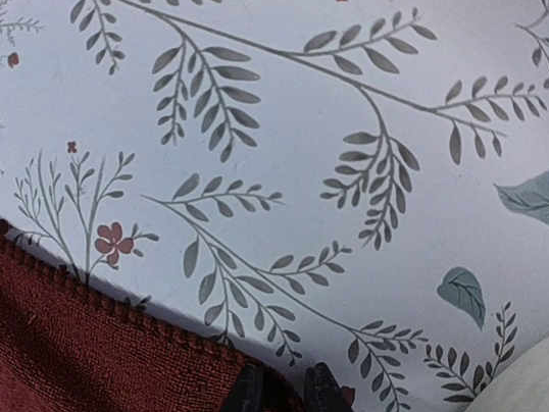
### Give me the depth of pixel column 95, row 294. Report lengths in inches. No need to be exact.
Estimated at 4 inches.

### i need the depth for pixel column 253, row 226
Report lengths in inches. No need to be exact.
I'd say 4 inches.

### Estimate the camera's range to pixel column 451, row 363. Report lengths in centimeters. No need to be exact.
It's about 9 centimeters away.

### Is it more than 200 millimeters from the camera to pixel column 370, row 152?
No.

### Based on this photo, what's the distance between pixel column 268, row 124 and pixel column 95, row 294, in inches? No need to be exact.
I get 3 inches.

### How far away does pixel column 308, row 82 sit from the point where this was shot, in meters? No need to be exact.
0.09 meters, roughly.

